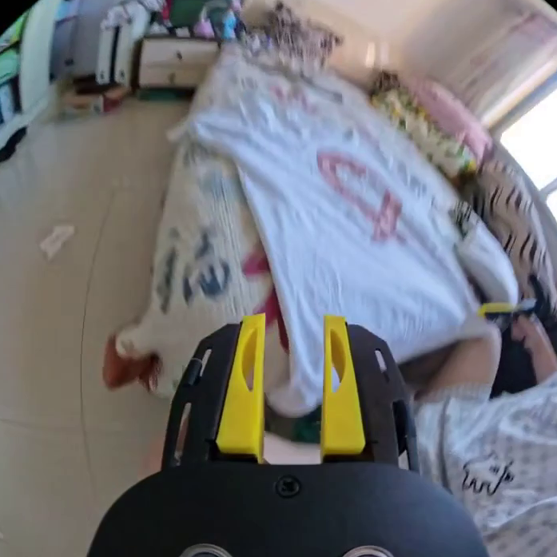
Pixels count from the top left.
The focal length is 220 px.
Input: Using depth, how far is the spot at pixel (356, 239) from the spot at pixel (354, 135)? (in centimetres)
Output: About 55.3 cm, straight-line.
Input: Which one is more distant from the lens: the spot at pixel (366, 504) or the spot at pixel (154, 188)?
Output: The spot at pixel (154, 188), I'd say.
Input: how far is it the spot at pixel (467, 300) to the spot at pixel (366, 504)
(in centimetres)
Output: About 74.6 cm.
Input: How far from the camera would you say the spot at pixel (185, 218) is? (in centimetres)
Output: Approximately 30.0 cm.
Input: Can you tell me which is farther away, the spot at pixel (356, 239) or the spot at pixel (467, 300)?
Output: the spot at pixel (467, 300)
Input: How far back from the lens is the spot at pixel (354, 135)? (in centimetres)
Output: Approximately 69.8 cm.
